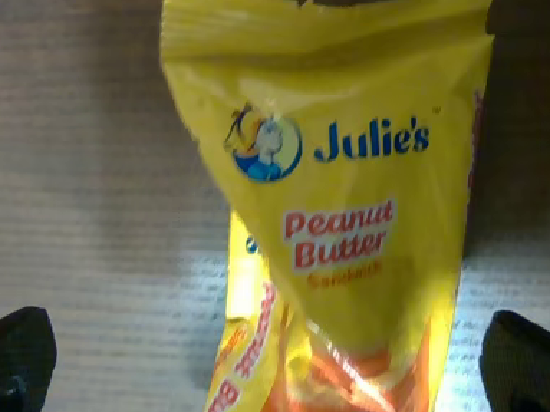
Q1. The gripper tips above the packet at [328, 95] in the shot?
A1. no

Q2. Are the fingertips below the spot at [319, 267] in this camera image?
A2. yes

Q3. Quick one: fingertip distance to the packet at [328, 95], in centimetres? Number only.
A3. 5.0

